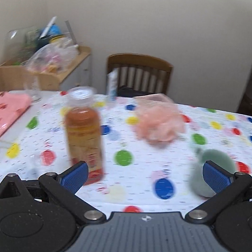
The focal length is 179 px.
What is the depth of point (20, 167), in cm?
31.0
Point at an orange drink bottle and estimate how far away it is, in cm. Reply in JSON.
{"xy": [83, 133], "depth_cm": 25.6}
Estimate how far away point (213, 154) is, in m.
0.35
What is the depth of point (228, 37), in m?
1.10
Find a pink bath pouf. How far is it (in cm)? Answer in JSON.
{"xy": [159, 123], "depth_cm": 41.5}
